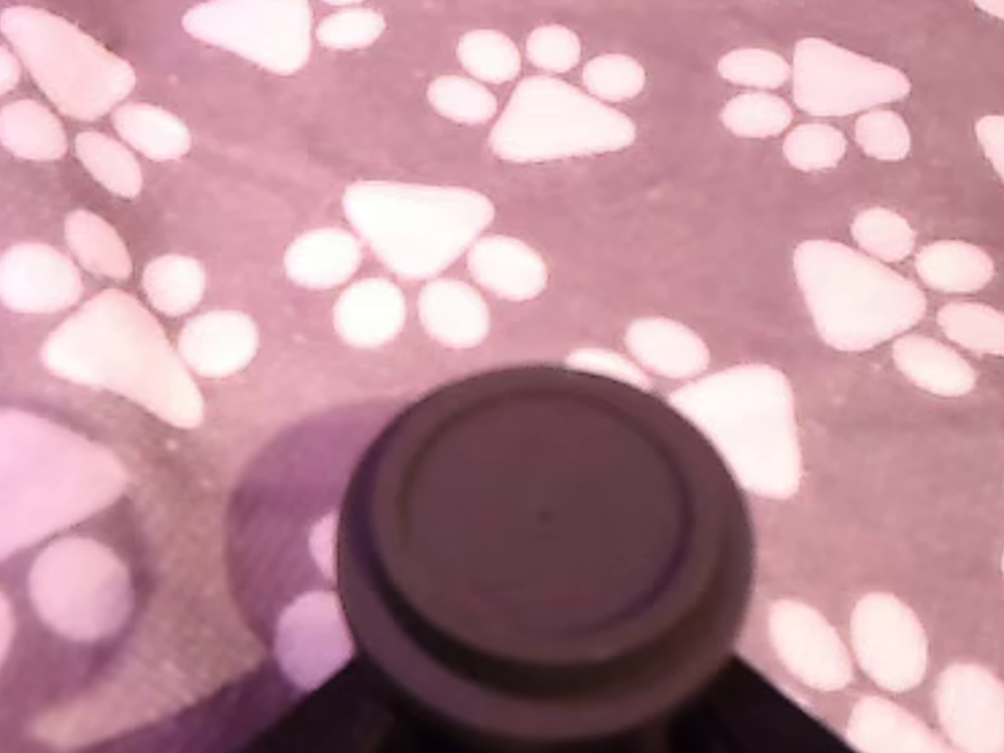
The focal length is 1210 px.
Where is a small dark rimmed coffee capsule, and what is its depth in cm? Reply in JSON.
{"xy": [541, 546], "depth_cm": 9.5}
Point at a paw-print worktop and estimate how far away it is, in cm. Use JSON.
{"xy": [430, 52], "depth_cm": 19.3}
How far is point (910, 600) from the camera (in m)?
0.15
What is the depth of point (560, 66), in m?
0.19
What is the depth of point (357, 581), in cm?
9.7
